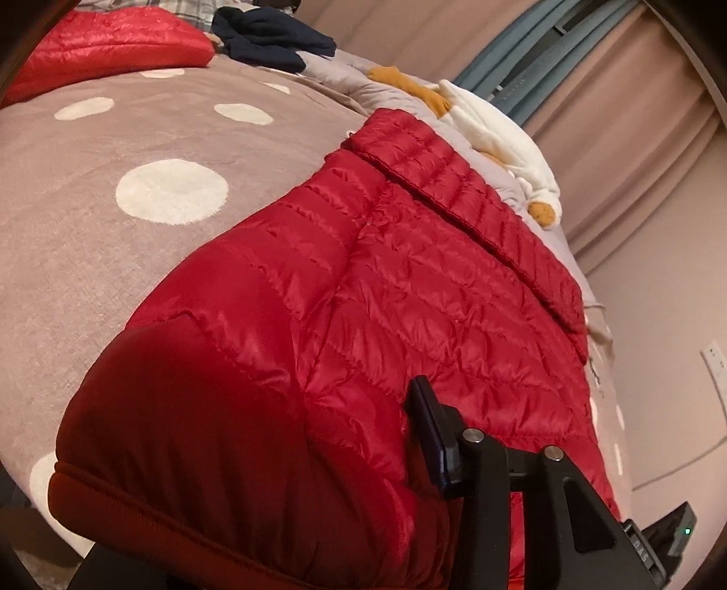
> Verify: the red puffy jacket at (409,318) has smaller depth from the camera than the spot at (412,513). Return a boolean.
false
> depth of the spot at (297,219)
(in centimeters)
That's 13.3 cm.
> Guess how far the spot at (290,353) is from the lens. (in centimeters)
That's 9.1 cm.
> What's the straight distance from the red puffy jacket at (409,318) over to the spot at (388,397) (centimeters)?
About 4.5 cm apart.
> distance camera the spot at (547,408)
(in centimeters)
Its depth is about 15.1 cm.
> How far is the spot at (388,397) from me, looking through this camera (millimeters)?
The spot at (388,397) sits about 105 mm away.
